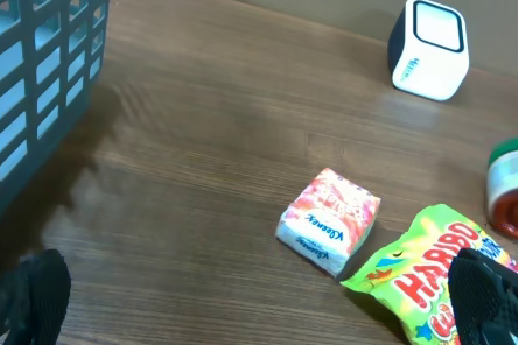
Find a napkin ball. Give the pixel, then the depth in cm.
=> not found
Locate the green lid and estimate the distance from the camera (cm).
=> (516, 147), 34.6 cm
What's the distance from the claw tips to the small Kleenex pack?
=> about 18.1 cm
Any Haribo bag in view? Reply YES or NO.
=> YES
